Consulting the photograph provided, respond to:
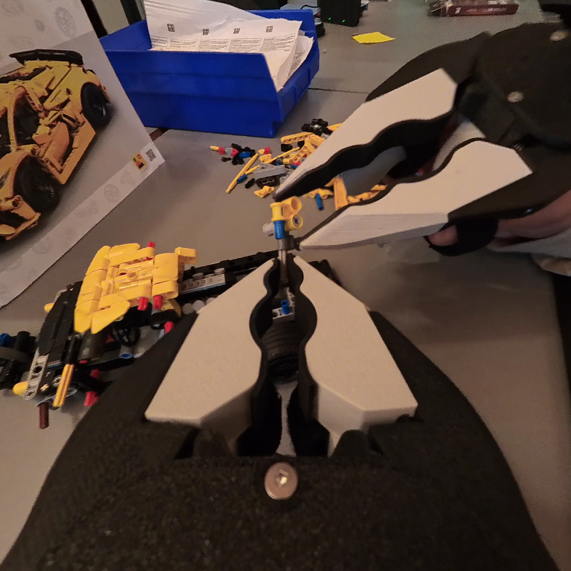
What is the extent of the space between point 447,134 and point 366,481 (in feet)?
0.566

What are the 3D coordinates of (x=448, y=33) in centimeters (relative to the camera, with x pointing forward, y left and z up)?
(65.5, -38.0, 58.9)

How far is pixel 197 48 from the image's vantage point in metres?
0.468

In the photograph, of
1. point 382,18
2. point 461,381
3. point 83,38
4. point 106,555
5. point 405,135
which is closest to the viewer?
point 106,555

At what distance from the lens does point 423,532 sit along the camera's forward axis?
44 millimetres

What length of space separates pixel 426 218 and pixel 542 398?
15.7 cm

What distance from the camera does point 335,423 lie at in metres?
0.069

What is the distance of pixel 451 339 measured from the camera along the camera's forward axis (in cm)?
20.7

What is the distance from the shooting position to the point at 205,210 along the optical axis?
0.321 m

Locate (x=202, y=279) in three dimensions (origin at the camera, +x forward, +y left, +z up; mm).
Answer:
(196, 58, 4)

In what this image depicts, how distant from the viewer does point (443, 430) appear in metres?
0.061

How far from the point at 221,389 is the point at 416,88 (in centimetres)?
15.9

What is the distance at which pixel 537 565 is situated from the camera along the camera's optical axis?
0.142 feet

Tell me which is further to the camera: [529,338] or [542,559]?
[529,338]

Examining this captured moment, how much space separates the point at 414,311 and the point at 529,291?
97 mm

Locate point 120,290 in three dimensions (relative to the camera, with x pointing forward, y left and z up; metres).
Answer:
(0.170, 0.100, -0.003)

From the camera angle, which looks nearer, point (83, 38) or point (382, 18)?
point (83, 38)

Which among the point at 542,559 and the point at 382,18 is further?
the point at 382,18

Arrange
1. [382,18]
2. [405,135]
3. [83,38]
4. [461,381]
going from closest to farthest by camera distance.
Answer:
1. [405,135]
2. [461,381]
3. [83,38]
4. [382,18]

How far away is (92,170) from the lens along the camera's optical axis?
0.307 m

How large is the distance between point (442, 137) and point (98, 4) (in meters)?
4.313

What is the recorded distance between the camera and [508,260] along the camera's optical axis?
247mm

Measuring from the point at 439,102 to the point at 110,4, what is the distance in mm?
4400
